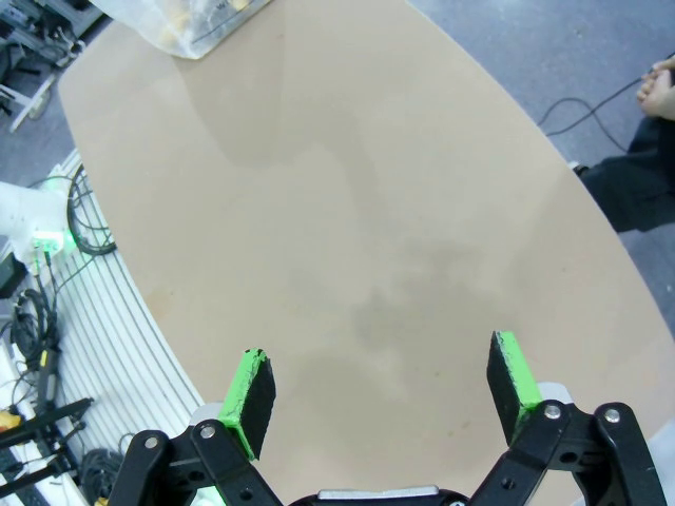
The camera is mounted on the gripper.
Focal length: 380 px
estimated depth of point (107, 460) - 68 centimetres
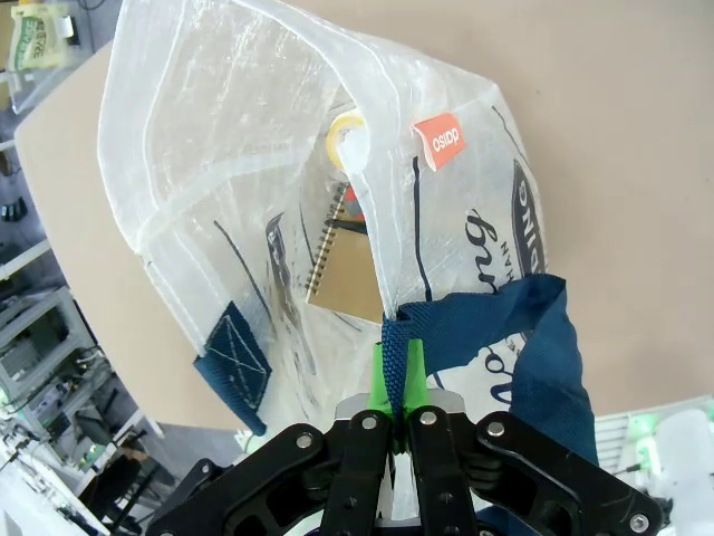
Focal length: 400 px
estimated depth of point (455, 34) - 30 centimetres
